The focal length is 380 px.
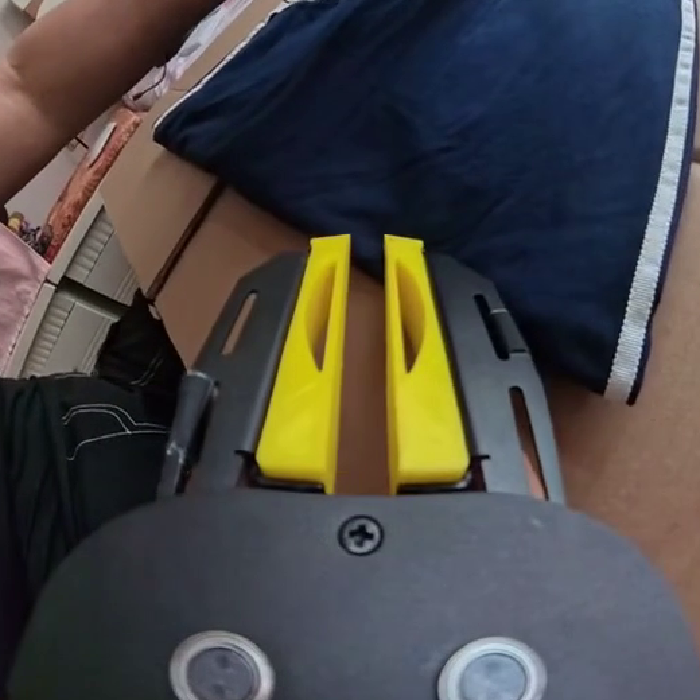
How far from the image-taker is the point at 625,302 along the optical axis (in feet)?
0.510

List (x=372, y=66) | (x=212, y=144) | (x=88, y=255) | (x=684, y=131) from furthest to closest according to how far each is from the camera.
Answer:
(x=88, y=255)
(x=212, y=144)
(x=372, y=66)
(x=684, y=131)

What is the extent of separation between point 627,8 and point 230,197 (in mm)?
486

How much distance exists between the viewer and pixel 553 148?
19.5cm

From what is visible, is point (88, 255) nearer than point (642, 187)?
No

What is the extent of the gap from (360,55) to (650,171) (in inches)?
13.14

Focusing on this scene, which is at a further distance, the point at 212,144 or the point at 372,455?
the point at 212,144

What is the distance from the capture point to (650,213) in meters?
0.153

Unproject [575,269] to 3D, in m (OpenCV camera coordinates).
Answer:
(0.120, -0.037, 0.175)

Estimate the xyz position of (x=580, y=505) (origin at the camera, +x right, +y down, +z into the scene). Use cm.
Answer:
(11.8, 9.0, 17.5)

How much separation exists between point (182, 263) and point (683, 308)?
0.523m

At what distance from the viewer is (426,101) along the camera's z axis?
26.4cm

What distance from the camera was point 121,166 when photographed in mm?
806

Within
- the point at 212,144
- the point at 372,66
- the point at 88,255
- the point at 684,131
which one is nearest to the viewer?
the point at 684,131

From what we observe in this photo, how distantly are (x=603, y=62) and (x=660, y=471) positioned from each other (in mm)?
271

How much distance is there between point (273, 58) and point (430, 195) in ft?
1.429

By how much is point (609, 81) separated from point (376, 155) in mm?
193

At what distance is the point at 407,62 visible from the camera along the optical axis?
288mm

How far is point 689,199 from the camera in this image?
0.529 feet

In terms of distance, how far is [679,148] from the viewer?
0.146m

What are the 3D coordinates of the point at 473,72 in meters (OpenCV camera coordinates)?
(0.105, -0.226, 0.244)

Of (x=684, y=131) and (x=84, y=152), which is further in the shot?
(x=84, y=152)

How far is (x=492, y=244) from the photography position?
0.207 m
